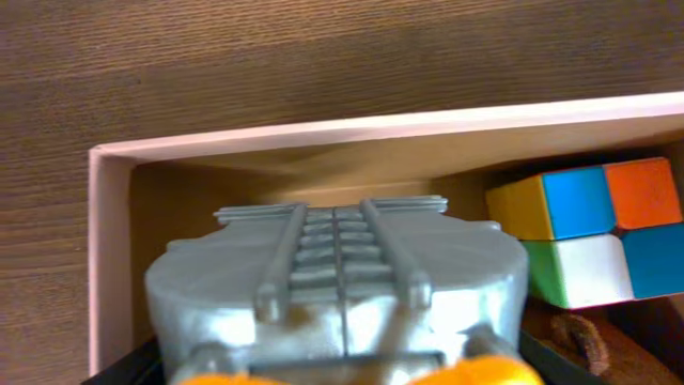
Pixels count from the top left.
Query: Can you measure the surface at [43, 189] to the surface at [181, 122] (m)?
Result: 0.081 metres.
Query: Out of the surface at [80, 332] and the surface at [165, 145], which one is the farther away?
Result: The surface at [80, 332].
Query: Please report the distance between the lens and the surface at [389, 86]. (in m)
Result: 0.189 metres.
Query: Depth-wise, the surface at [43, 189] or the surface at [643, 291]: which comes first?
Result: The surface at [643, 291].
